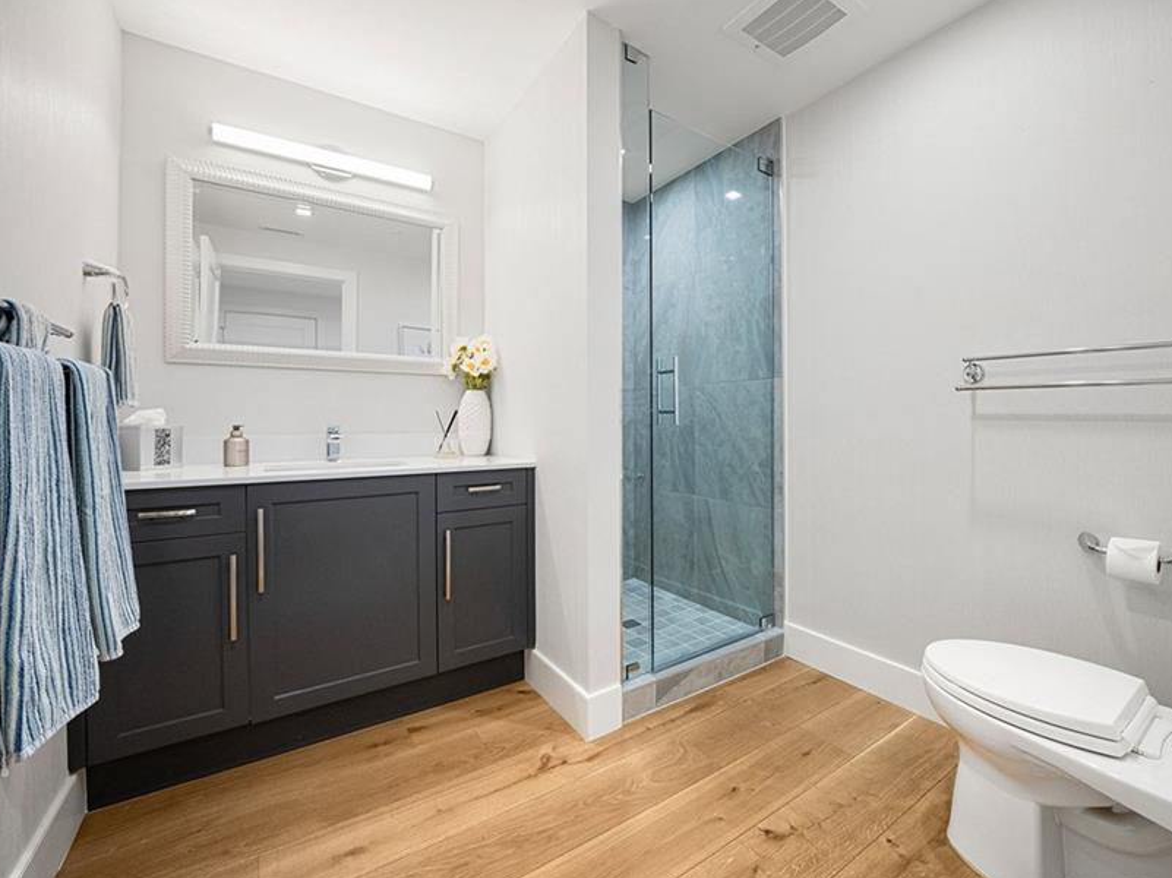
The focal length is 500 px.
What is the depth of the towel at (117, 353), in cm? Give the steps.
Edges: (111, 300), (119, 407)
Actual size ≈ 31.5 cm
Size in pixels = sqrt((119 - 111)^2 + (407 - 300)^2) = 107 px
Depth = focal length * actual size / size in pixels = 500 * 31.5 / 107 = 147.2 cm
